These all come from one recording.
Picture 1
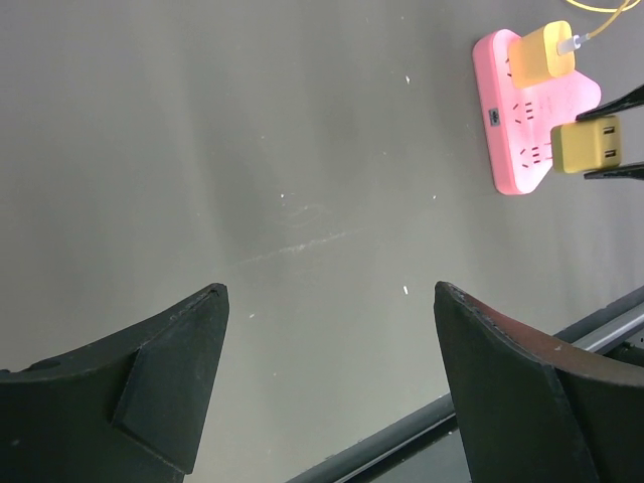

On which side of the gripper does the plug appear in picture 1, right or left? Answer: Right.
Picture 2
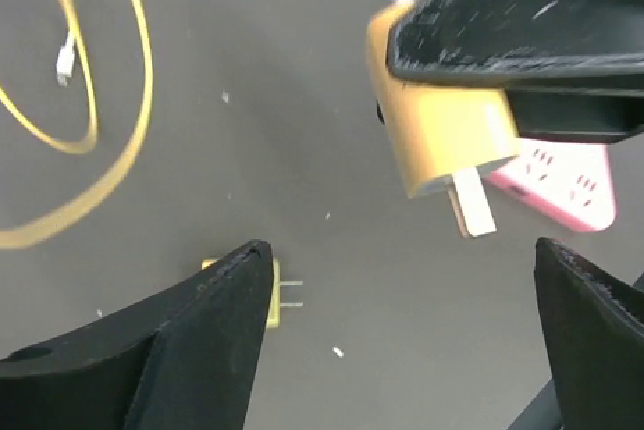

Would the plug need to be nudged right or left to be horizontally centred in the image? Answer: Left.
